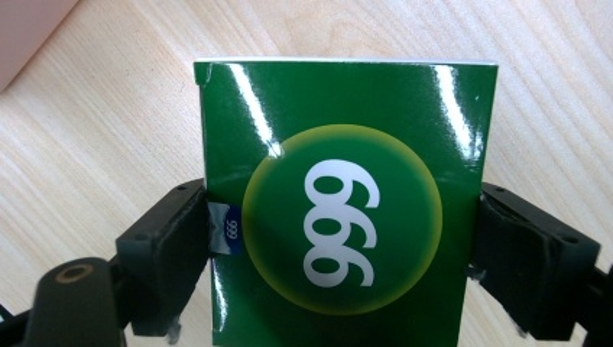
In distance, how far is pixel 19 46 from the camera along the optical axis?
0.142 m

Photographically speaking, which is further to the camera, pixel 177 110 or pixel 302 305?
pixel 177 110

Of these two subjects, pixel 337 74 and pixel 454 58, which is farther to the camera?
pixel 454 58

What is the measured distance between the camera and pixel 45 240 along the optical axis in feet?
0.595

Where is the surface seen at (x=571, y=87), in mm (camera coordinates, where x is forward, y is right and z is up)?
(145, 124, 40)

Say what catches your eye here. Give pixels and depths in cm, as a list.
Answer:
- green box [344,195]: 8.3 cm

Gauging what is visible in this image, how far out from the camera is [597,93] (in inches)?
5.72

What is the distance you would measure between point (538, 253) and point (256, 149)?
68mm

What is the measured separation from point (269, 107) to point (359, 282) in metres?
0.053

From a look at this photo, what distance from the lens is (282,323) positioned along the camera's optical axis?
0.299 feet

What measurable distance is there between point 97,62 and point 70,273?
0.132 meters

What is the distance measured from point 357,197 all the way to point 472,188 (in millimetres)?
30

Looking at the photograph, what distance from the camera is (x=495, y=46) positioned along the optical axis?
0.143 meters

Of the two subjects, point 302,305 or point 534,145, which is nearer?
point 302,305

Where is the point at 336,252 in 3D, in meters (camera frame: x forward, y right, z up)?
(0.086, 0.008, -0.022)

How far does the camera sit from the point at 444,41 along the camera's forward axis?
14.4 centimetres

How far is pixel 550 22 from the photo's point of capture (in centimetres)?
13.9

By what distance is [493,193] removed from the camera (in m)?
0.084
